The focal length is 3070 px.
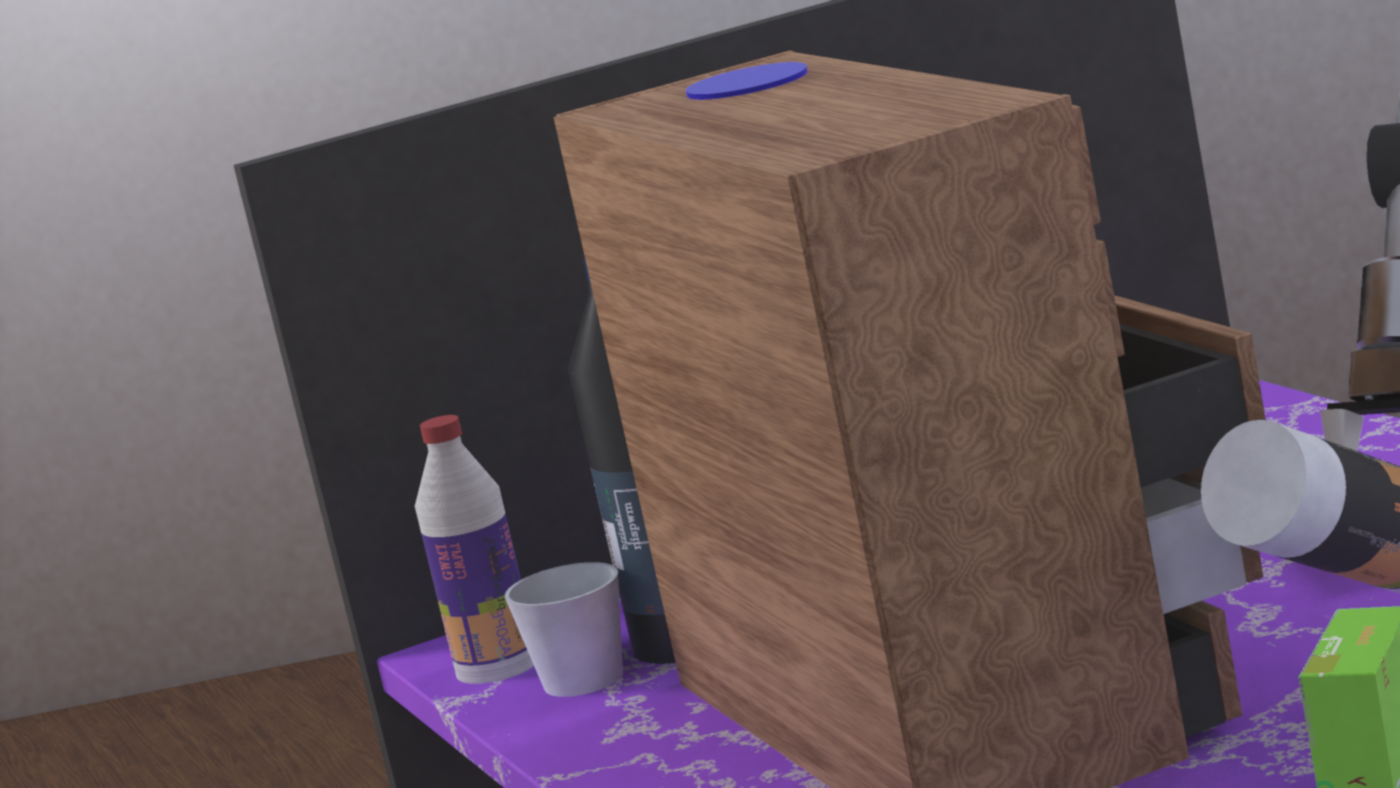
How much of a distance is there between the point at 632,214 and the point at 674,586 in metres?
0.304

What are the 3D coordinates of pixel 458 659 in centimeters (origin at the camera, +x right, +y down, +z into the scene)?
(-18.7, 20.6, 238.3)

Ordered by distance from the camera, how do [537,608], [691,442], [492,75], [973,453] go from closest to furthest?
1. [973,453]
2. [691,442]
3. [537,608]
4. [492,75]

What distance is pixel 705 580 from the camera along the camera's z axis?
7.071 feet

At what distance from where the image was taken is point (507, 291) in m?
2.482

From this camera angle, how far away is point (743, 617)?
210.1cm

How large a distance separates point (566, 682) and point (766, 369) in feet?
1.544

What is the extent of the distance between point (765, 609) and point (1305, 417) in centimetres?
72.2

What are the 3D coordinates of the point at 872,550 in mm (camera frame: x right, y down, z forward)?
(104, 94, 1849)

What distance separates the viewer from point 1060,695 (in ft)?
6.284

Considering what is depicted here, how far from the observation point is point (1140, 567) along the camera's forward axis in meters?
1.922

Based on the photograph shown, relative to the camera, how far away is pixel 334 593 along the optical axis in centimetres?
530.2

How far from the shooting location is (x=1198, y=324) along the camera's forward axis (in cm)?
198.1

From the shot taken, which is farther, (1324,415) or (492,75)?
(492,75)

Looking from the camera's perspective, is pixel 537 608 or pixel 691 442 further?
pixel 537 608

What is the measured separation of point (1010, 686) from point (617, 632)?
1.586 ft

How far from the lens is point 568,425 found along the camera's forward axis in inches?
99.29
